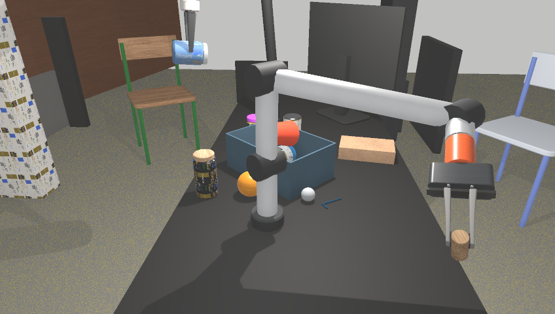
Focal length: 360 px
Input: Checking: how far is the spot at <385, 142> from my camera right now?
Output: approximately 1.29 meters
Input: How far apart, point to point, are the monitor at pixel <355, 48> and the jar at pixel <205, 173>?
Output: approximately 0.90 meters
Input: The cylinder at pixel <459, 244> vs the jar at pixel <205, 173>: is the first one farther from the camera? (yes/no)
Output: no
